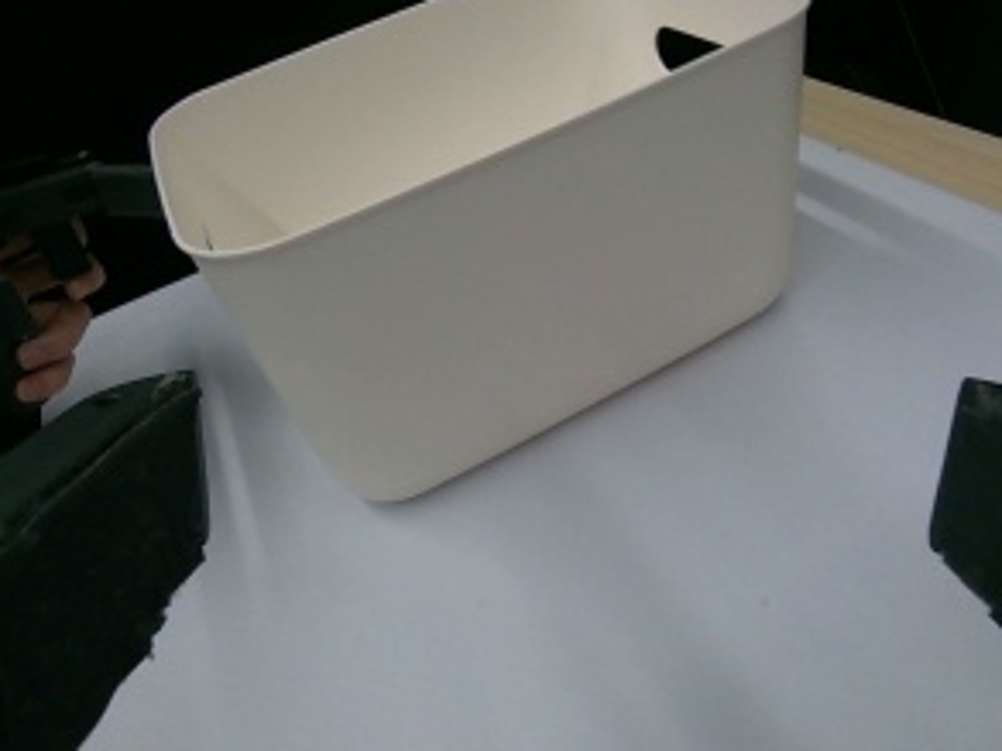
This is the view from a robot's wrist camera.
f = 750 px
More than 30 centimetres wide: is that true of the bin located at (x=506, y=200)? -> no
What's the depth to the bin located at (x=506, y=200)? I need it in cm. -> 25.2
